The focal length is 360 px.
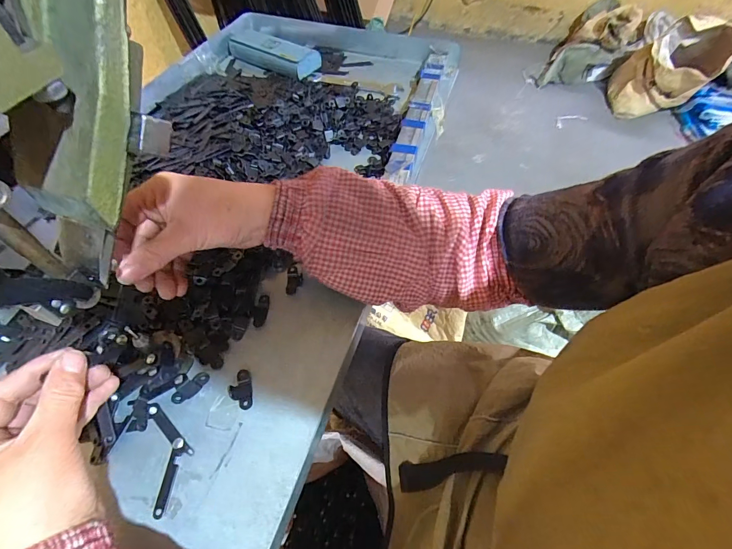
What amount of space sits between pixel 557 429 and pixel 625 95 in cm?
227.7

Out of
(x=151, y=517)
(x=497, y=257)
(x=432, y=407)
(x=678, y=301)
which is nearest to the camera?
(x=678, y=301)

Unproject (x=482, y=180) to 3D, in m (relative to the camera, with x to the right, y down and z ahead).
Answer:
(0.583, -0.470, 1.828)

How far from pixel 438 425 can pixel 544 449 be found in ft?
0.893

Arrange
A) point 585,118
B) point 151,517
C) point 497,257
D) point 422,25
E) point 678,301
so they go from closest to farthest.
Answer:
1. point 678,301
2. point 151,517
3. point 497,257
4. point 585,118
5. point 422,25

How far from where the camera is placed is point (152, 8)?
118.6 centimetres

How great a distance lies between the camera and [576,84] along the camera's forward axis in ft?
6.700

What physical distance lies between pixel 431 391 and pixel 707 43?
2277 mm

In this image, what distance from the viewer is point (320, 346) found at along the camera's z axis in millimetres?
334

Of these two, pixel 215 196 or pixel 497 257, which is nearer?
pixel 215 196

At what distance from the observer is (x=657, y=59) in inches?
67.91

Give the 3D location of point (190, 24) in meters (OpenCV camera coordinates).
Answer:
(-0.588, -0.839, 1.221)

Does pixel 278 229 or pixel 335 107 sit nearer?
pixel 278 229

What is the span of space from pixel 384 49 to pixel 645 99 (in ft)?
6.325

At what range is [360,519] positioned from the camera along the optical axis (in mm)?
780

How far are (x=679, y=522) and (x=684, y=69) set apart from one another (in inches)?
90.60

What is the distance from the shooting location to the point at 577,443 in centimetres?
21.3

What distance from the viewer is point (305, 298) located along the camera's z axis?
1.195 feet

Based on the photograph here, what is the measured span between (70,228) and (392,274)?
0.770 ft

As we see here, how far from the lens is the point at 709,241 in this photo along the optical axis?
194mm

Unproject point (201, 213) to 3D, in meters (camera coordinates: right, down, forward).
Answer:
(-0.124, -0.046, 0.276)

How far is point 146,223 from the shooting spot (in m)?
0.289
